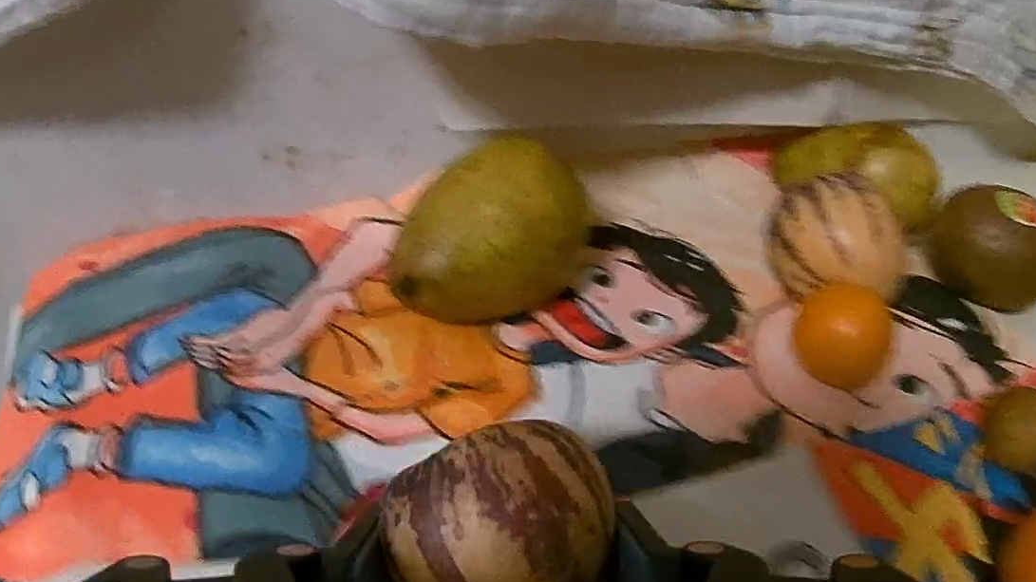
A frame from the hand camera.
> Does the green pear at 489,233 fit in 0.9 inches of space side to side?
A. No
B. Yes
A
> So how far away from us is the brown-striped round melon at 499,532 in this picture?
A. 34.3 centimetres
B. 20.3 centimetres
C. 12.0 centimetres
C
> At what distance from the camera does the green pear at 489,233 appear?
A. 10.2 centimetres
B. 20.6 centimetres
B
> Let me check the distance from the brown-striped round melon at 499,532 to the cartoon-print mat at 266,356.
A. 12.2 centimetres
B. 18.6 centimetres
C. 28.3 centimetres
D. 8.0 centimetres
A
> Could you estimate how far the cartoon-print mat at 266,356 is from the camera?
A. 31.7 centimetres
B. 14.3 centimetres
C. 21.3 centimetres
C
